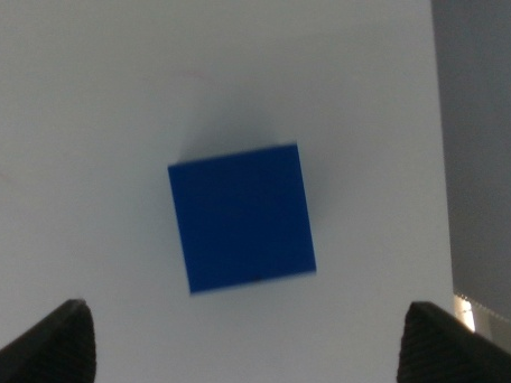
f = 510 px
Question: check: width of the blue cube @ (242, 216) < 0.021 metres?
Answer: No.

